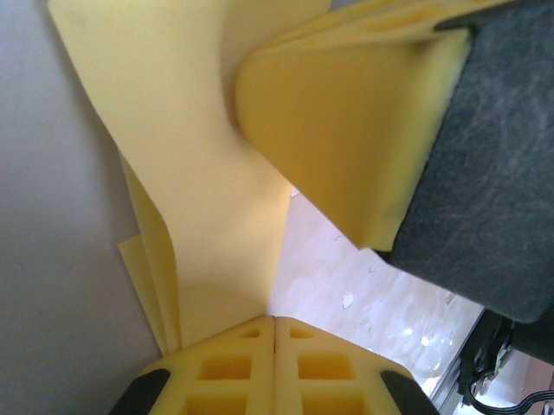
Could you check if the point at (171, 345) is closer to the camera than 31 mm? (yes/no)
no
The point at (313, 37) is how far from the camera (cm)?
5.7 cm
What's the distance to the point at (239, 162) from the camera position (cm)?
7.4 cm
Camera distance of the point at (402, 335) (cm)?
16.9 cm
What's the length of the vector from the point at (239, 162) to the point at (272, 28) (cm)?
2.8 cm
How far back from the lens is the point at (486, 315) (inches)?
11.4 in
